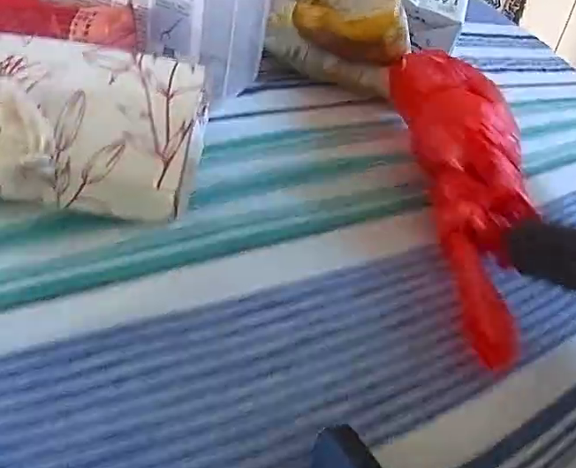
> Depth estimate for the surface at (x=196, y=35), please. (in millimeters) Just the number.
180
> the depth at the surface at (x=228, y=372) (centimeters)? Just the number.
13.3
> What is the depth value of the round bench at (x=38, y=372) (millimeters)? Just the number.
118
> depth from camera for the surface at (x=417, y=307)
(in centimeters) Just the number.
16.3
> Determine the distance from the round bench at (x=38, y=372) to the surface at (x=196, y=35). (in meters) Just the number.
0.124
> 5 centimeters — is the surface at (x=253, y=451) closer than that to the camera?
No.
